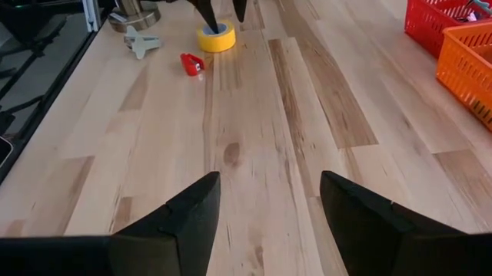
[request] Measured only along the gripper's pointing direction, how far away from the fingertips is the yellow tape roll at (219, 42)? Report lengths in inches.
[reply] 12.6 in forward.
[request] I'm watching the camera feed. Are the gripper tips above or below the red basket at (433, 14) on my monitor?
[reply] The gripper tips appear below the red basket at (433, 14) in the picture.
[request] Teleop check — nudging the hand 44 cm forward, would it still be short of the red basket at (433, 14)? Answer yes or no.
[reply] No
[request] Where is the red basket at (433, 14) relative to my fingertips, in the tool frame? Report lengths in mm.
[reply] It's 226 mm to the right, 93 mm up and 262 mm forward in the gripper's frame.
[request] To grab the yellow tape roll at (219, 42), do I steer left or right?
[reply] From what I can see, left.
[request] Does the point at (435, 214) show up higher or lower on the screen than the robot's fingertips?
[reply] The point at (435, 214) is lower in the photo.
